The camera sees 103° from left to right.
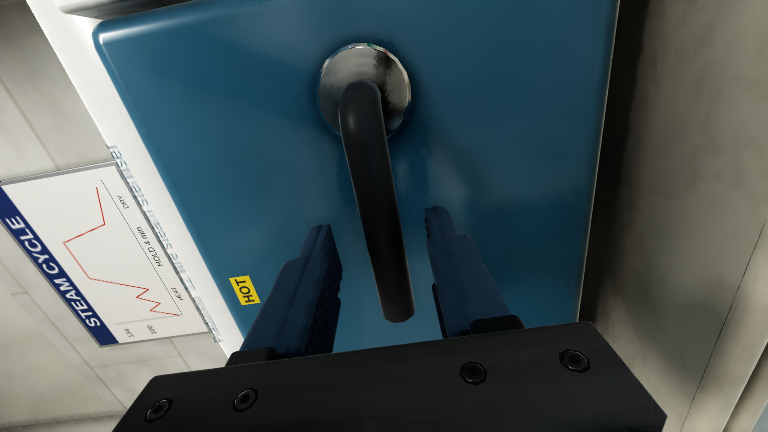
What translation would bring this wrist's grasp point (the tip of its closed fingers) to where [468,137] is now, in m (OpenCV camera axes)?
(0.048, -0.055, 0.017)

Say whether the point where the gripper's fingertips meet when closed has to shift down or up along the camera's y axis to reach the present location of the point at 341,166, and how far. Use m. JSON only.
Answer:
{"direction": "up", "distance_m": 0.040}

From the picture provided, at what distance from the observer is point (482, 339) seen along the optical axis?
62mm

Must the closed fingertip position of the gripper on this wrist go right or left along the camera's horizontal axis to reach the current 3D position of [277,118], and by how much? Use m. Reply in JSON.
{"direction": "left", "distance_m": 0.056}

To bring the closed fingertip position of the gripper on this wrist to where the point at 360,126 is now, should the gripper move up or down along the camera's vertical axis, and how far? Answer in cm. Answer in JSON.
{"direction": "up", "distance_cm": 4.6}

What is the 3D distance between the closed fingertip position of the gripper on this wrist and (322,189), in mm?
54

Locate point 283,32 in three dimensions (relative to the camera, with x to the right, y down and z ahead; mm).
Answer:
(-48, -88, 149)

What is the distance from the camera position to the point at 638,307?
0.207 meters

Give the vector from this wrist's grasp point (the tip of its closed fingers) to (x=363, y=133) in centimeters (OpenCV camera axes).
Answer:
(-0.7, -4.3, -3.6)

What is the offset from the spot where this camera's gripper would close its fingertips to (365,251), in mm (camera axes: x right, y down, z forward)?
(-11, 11, 49)

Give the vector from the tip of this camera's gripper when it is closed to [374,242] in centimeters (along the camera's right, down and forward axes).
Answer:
(-0.3, 0.0, -1.5)

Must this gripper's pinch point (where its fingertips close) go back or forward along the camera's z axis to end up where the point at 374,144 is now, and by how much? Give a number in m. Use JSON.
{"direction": "back", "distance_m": 0.034}

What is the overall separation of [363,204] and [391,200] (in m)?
0.012

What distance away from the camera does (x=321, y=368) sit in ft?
0.205

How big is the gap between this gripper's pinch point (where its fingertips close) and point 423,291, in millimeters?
81

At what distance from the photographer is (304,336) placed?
88 mm

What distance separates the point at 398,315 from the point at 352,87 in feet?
0.355

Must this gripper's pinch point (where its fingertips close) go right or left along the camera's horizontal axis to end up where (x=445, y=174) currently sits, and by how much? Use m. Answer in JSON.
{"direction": "right", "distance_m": 0.037}

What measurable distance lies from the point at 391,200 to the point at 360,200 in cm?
1.3

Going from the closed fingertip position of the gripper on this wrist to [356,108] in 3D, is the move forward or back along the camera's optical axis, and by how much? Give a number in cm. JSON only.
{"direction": "back", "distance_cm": 3.6}
